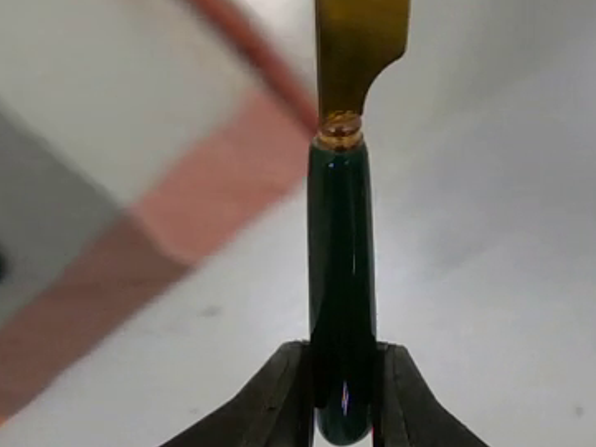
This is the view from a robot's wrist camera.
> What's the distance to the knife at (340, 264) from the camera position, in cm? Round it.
12
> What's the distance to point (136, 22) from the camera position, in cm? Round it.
18
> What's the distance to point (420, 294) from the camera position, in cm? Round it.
20
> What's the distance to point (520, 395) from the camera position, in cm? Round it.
22
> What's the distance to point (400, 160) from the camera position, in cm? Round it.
19
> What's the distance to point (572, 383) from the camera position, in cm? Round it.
21
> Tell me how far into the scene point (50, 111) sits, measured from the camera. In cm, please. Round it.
19
